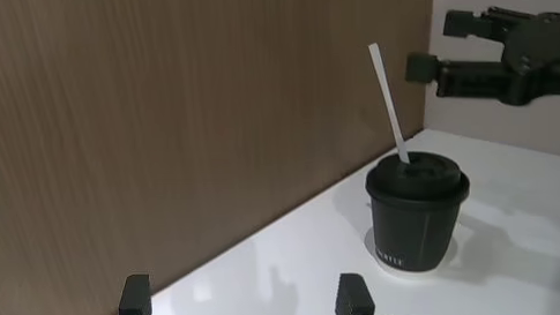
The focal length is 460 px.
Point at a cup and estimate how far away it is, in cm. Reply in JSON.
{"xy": [419, 194], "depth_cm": 38.4}
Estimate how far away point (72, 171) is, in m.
0.37
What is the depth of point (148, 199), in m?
0.43
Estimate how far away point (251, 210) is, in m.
0.53
